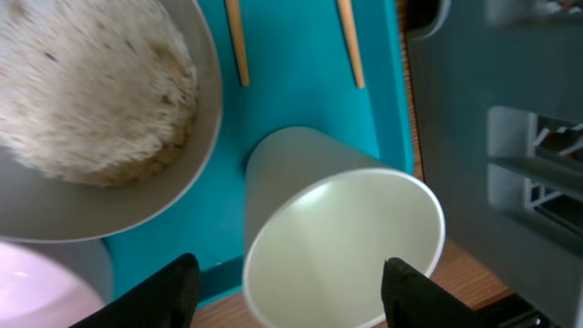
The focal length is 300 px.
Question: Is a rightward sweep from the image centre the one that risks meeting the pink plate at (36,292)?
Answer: no

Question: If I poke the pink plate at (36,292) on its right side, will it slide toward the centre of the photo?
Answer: no

